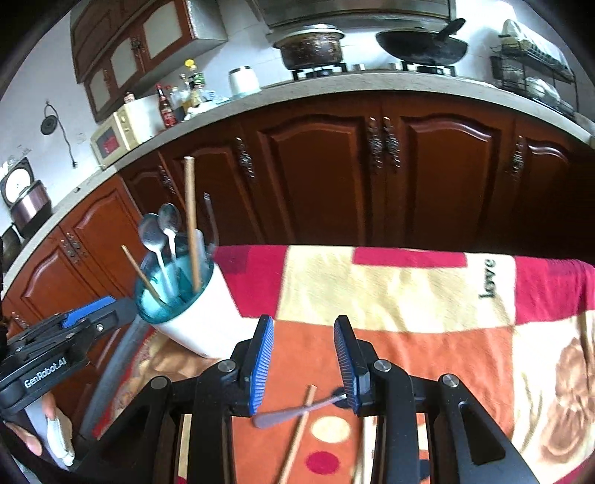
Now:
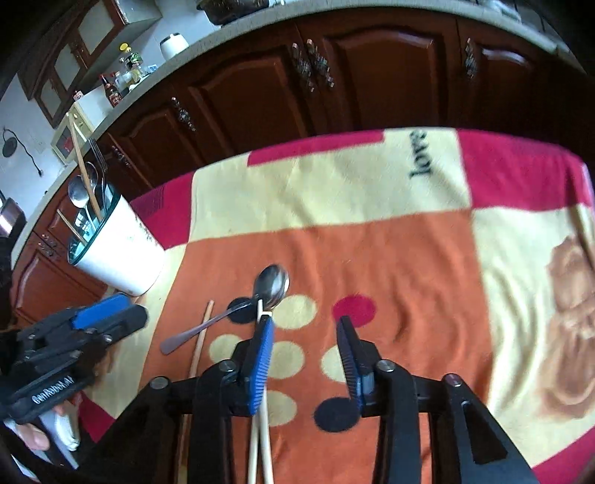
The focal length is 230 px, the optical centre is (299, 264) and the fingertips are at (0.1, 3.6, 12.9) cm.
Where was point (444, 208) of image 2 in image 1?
[497, 325]
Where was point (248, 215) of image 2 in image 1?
[348, 310]
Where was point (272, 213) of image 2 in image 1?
[372, 314]
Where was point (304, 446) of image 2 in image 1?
out of view
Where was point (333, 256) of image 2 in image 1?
[420, 359]
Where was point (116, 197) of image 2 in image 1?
[211, 265]
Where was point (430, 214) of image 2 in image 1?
[488, 330]
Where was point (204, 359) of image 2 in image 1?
[308, 436]
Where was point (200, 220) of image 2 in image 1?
[294, 302]
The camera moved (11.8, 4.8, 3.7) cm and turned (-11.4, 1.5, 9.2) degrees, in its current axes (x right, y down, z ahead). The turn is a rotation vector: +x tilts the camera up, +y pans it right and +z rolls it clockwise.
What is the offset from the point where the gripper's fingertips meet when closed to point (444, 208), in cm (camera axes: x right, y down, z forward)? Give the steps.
Same point in image 1: (497, 325)
Lens distortion: too large to triangulate
Depth by eye ~ 18.4 cm
Right of the camera ~ 13.8 cm
Down from the camera ~ -5.4 cm
From the fingertips = (right, down, depth) - fingertips = (13.8, -5.4, 18.4) - (0.1, 3.6, 12.9) = (13.7, -9.0, 5.5) cm
Between the fingers? no
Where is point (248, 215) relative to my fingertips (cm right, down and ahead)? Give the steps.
Same point in image 1: (348, 310)
Lens distortion: small
With the camera's turn undone = (348, 310) rotated by (11.4, -1.5, -9.2) degrees = (344, 256)
Shift in x = 344 - 248 = 96 px
Pixels from centre = 344 - 299 = 45 px
Depth = (focal length * move right - pixels from centre * move ahead) / shift = (230 * 11.8 - 45 * 3.7) / 96 = (2714 - 166.5) / 96 = 2547.5 / 96 = 26.5 cm
Right of the camera ~ -6.1 cm
Down from the camera ~ -5.9 cm
From the fingertips = (right, down, depth) - fingertips = (-6.1, -5.9, 26.5) - (0.1, 3.6, 12.9) = (-6.2, -9.5, 13.6) cm
Between the fingers? no
